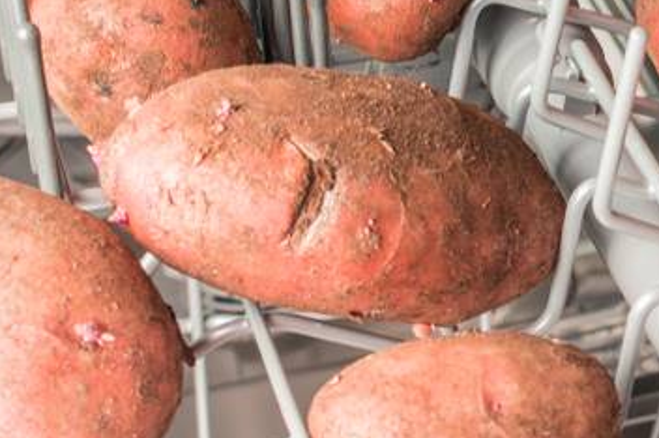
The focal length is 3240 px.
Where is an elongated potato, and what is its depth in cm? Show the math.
Pixel: (336, 191)
Edges: (96, 154), (560, 233)
Apparent size = sqrt((560 - 96)^2 + (233 - 154)^2) = 471 px
Physical size: about 12.0 cm
Depth = focal length * physical size / apparent size = 3240 * 12.0 / 471 = 82.5 cm
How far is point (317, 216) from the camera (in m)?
0.817
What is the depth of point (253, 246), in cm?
81.5
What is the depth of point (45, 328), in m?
0.788
